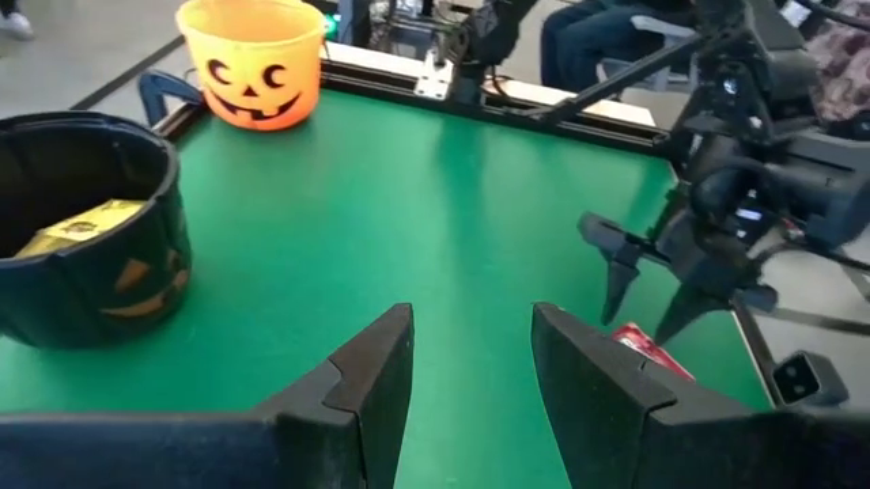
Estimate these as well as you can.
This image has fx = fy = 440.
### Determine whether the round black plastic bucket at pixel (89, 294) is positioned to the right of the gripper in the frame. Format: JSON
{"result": false}

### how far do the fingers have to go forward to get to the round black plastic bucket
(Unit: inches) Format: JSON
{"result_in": 6.8}

